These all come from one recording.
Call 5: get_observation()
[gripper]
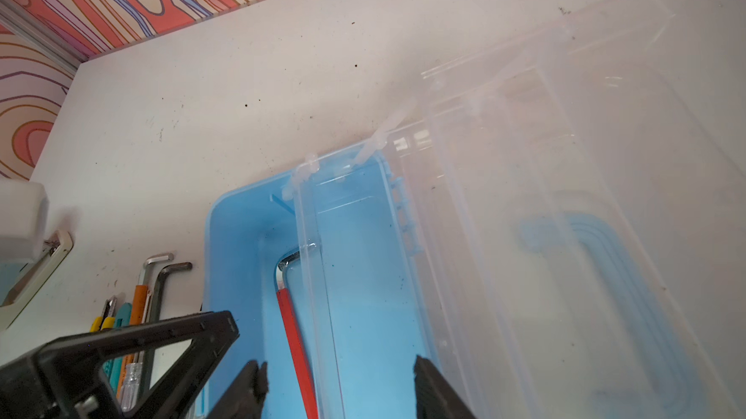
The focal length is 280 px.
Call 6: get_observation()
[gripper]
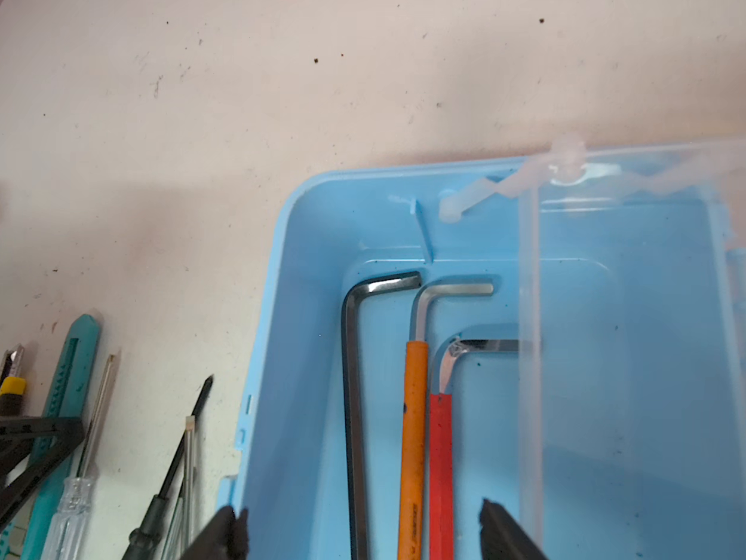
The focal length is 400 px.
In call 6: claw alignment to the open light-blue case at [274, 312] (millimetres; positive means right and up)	-30, 10
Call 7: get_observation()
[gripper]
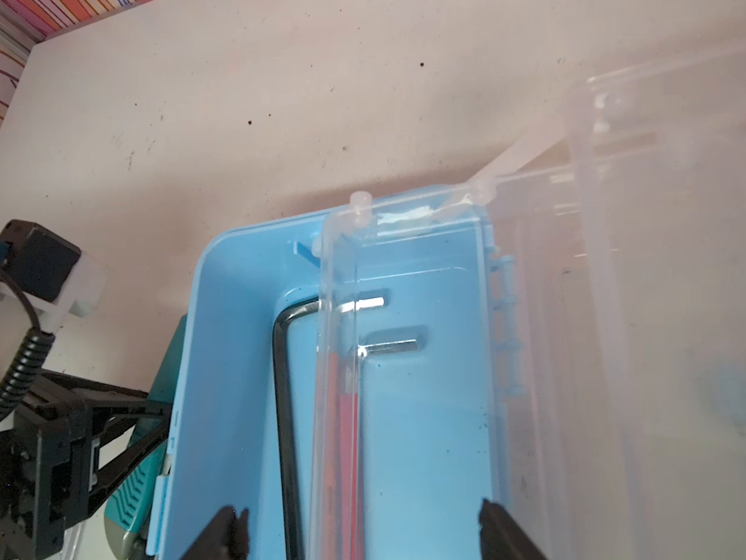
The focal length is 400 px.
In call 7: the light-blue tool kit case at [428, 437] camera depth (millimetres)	215
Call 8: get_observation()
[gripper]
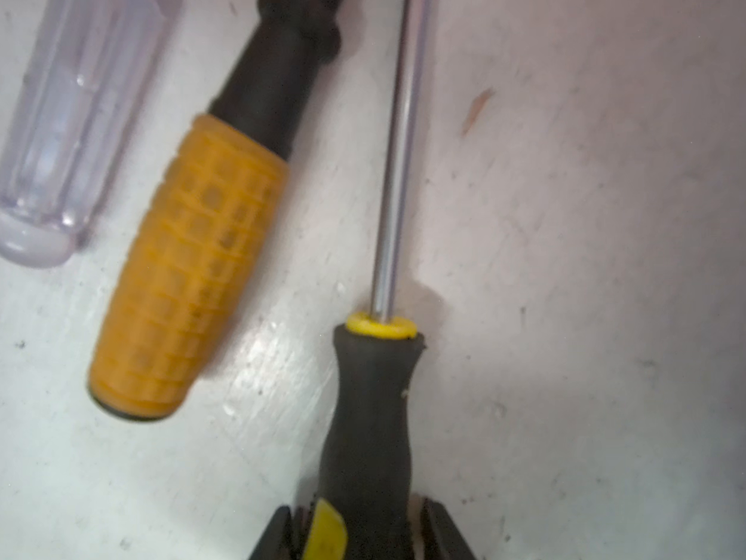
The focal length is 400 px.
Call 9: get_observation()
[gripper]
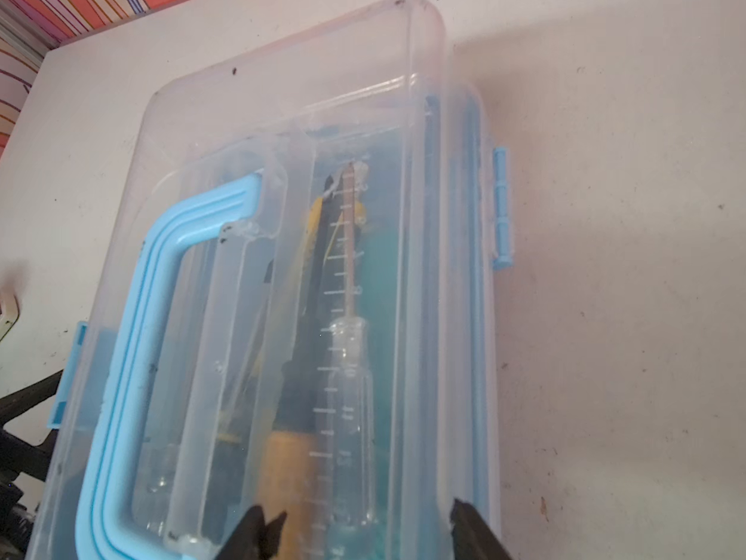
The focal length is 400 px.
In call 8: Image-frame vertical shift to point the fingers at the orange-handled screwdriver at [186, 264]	up
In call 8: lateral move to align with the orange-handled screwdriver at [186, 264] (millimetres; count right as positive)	-28
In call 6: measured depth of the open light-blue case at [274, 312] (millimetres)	161
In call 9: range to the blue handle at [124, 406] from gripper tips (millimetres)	85
